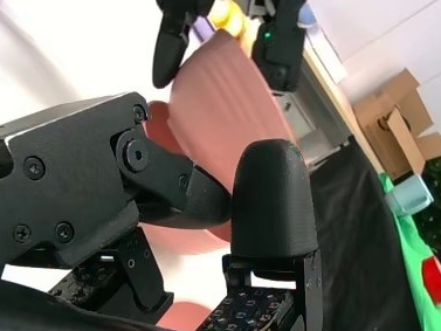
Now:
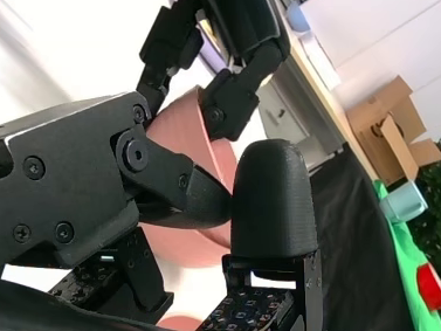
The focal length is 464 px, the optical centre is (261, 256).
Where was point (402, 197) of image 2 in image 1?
[408, 190]
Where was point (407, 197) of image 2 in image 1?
[413, 190]
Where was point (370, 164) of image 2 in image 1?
[376, 157]
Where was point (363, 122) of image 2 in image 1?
[369, 115]
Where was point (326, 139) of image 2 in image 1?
[332, 132]
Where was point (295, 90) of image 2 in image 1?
[301, 83]
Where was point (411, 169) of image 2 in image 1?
[417, 162]
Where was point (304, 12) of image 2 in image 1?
[311, 4]
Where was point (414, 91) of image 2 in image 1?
[421, 84]
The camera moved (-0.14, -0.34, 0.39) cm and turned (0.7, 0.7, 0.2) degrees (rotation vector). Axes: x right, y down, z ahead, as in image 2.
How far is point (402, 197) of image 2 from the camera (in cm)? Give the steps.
In image 1: (408, 190)
Lens distortion: small
With the camera's turn undone = (408, 190) rotated by (-0.7, -0.7, -0.2) degrees = (401, 196)
Parallax in x = 401 - 402 = -1 px, too small to triangulate
Estimated depth ≈ 104.4 cm
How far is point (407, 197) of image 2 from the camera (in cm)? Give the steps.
In image 1: (413, 190)
Lens distortion: small
With the camera's turn undone = (413, 190) rotated by (-0.7, -0.7, -0.2) degrees = (406, 196)
Parallax in x = 406 - 407 = -1 px, too small to triangulate
Estimated depth ≈ 103.8 cm
